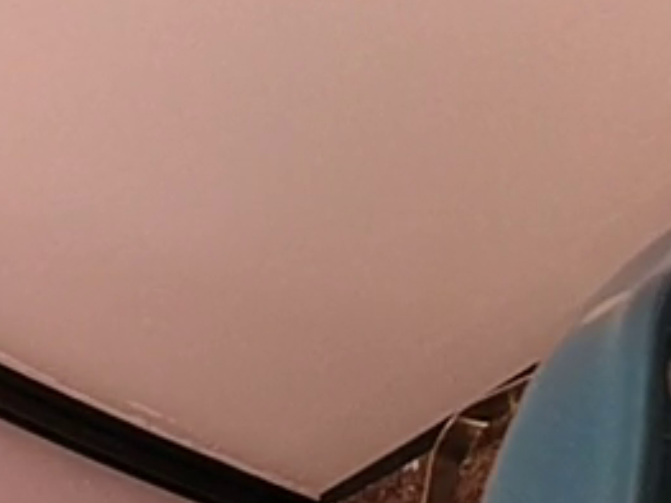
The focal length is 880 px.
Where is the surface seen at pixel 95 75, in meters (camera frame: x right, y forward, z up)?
(-0.119, 0.415, 0.085)

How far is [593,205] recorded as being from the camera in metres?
0.42

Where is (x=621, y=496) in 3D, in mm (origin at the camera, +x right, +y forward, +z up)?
(25, 71, -21)

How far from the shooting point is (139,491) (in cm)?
67.6

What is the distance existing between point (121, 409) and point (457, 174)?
36.4 cm

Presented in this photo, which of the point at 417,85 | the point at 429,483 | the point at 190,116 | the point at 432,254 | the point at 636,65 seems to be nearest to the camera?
the point at 636,65

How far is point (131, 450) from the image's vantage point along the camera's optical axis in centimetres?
66.5

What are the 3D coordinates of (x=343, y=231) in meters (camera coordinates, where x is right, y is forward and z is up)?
(0.004, 0.469, 0.011)

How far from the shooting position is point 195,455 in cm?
68.7

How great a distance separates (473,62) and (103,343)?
34.4 cm

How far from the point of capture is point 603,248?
442 millimetres

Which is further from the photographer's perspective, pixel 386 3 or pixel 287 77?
pixel 287 77

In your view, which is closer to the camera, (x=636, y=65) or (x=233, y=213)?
(x=636, y=65)

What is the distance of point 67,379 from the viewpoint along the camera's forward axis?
0.64 m

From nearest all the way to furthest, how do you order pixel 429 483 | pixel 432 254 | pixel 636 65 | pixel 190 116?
1. pixel 636 65
2. pixel 190 116
3. pixel 432 254
4. pixel 429 483

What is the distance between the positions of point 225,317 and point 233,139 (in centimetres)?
14.9

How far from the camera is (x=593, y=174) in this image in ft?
1.34

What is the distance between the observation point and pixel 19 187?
0.49m

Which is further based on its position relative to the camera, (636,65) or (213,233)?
(213,233)

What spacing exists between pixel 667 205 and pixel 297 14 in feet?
0.67

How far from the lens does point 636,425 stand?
0.08 meters

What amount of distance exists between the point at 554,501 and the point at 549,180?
35.4 centimetres

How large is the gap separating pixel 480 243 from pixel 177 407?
0.30m
